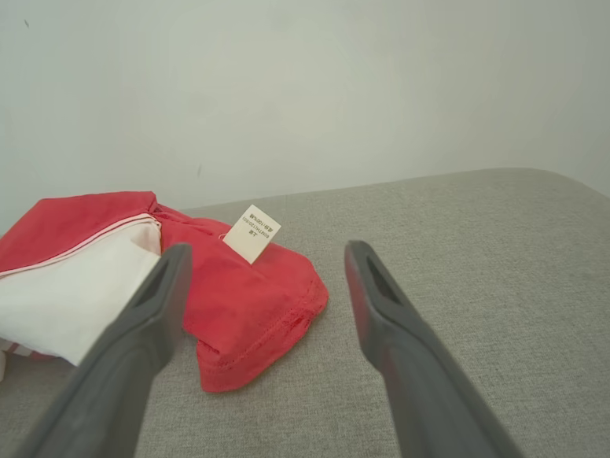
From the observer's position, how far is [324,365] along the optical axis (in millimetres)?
227

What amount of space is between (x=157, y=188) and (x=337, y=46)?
352mm

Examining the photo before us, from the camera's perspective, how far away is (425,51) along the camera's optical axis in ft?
1.836

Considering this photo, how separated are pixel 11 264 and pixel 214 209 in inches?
9.39

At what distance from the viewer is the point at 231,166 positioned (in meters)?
0.616

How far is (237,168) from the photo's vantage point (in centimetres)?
61.8

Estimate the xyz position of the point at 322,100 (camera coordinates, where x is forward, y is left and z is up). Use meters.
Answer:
(0.579, -0.026, 0.190)

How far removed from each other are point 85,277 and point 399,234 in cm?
25.1

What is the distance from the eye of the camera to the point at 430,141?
2.013ft

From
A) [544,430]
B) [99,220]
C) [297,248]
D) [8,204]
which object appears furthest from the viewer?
[8,204]

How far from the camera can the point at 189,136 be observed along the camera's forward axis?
0.592 m

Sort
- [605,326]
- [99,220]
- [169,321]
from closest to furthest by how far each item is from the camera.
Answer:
[169,321], [605,326], [99,220]

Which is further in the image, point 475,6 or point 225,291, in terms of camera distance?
point 475,6

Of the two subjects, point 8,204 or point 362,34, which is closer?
point 362,34

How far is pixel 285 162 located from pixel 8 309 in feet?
1.528

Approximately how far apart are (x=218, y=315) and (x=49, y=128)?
1.753ft

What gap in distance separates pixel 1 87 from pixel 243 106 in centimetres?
36.0

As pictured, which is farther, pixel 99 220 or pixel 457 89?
pixel 457 89

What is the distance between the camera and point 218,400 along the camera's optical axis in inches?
8.32

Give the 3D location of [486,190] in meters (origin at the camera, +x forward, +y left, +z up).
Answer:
(0.422, -0.194, 0.040)

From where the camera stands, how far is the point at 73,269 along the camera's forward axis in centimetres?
21.9

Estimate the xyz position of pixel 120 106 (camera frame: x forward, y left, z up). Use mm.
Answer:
(567, 276, 183)

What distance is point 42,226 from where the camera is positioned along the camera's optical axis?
0.282 metres
